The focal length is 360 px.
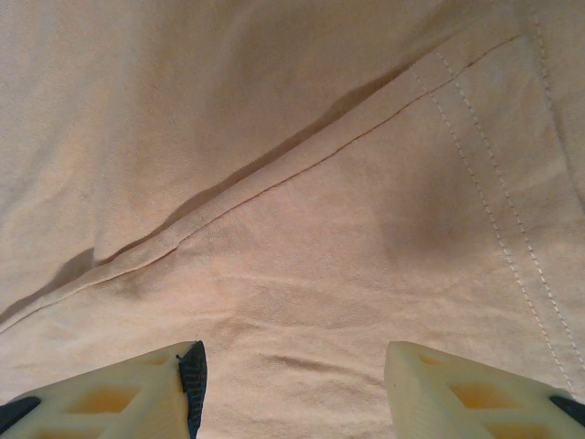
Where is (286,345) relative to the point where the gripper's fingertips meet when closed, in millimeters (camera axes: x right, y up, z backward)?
(-3, -15, -55)

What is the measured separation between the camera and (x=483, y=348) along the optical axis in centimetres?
12.4

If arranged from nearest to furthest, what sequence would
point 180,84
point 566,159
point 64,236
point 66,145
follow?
1. point 566,159
2. point 180,84
3. point 66,145
4. point 64,236

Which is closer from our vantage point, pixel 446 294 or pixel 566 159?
pixel 566 159

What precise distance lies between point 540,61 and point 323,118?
0.057 meters

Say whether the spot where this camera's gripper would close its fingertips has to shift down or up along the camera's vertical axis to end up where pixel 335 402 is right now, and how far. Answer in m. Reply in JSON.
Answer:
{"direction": "down", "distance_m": 0.042}

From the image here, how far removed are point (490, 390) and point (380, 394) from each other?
0.084 m

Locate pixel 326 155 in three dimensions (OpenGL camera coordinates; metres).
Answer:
(0.011, 0.021, -0.112)

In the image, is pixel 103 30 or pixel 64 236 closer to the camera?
pixel 103 30

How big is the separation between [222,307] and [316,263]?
0.048 meters

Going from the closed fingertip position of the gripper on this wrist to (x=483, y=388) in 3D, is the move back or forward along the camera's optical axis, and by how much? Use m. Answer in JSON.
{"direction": "back", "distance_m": 0.023}

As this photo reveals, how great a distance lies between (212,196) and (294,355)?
74 millimetres

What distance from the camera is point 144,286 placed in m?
0.158

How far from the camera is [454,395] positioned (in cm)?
6.9

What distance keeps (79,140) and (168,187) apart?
4.0cm

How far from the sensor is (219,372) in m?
0.166

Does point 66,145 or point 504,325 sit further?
point 66,145

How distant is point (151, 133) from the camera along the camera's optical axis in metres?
0.127

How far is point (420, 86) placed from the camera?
97 mm

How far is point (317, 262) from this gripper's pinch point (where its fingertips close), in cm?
4.2

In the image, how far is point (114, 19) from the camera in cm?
11.4

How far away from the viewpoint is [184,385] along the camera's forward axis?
79 mm

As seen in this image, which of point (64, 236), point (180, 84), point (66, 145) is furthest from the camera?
point (64, 236)

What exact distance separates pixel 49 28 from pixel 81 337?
0.143 metres

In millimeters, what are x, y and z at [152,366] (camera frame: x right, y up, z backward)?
(-30, -31, -76)

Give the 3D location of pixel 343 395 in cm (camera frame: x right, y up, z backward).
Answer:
(2.1, -7.3, -15.1)

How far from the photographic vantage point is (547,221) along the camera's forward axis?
0.103 metres
